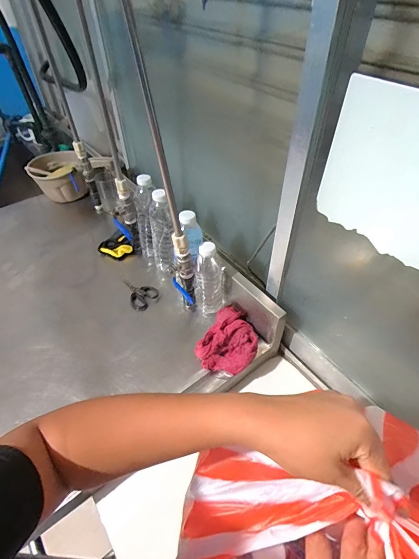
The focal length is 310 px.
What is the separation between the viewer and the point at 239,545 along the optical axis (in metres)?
0.276

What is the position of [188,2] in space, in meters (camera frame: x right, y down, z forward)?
(-0.054, -0.726, 0.817)

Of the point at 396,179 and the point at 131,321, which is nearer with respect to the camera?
the point at 396,179

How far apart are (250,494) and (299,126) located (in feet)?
1.326

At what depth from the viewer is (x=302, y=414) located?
24.4 cm

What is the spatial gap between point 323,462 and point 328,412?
0.036 meters

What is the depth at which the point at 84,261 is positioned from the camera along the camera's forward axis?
1.364m

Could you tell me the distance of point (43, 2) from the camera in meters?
0.619

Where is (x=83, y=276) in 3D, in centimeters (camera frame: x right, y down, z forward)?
(-58.6, -1.6, 145.0)

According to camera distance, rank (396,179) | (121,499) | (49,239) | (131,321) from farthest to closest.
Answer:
(49,239)
(131,321)
(121,499)
(396,179)

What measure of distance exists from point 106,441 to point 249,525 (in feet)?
0.499

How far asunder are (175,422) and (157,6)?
96.1cm

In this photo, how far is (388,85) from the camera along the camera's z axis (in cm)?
30.3

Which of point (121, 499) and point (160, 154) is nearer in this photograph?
point (160, 154)

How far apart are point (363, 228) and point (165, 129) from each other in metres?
0.567

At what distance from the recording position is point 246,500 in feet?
0.957

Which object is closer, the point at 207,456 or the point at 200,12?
the point at 207,456

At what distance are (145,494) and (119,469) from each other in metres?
0.289

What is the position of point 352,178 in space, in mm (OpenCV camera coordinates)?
(173, -123, 377)

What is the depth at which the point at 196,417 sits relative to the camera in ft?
0.883

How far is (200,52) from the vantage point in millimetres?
917

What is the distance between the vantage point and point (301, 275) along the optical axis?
534mm

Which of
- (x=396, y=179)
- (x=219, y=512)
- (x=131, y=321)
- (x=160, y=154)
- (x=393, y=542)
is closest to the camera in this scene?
(x=393, y=542)
